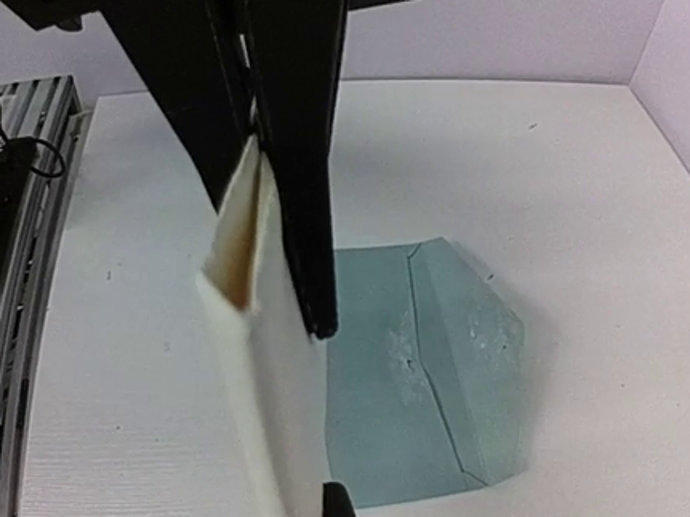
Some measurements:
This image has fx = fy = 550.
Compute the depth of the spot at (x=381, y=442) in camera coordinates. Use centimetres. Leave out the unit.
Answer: 38.1
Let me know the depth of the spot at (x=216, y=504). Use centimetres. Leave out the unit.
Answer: 34.4
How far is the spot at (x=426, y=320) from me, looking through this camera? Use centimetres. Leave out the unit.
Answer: 44.5
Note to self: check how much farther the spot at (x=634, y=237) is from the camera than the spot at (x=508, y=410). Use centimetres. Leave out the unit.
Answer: 11.7
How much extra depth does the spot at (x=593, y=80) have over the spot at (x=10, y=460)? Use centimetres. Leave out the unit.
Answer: 33.9
